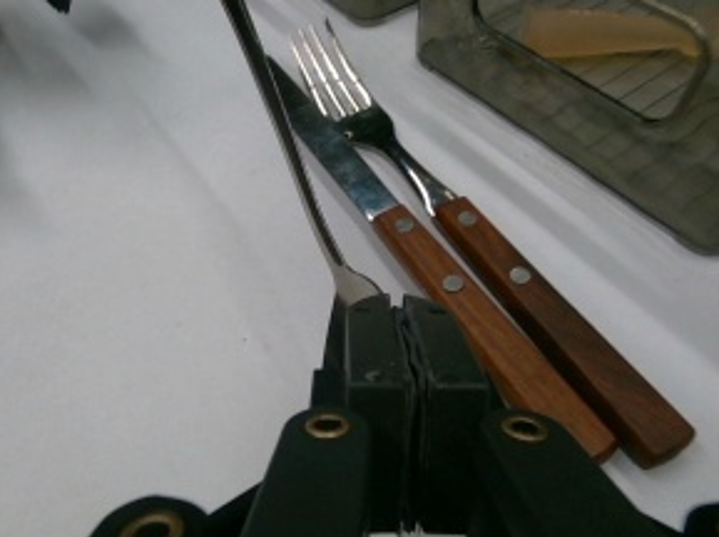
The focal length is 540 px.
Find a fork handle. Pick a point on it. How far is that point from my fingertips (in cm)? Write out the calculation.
Where the fingertips would meet: pixel (383, 330), depth ~ 11.2 cm
Fork handle: pixel (653, 428), depth ~ 13.4 cm
Ahead = object depth - fingertip depth = 13.4 - 11.2 = 2.2 cm
Right of the fingertips ~ 6.9 cm
Down from the fingertips ~ 2.6 cm
Distance = sqrt(ahead**2 + right**2 + down**2) = sqrt(2.2**2 + 6.9**2 + 2.6**2) = 7.7 cm
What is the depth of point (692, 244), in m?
0.174
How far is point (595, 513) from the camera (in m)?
0.054
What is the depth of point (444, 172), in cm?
20.1
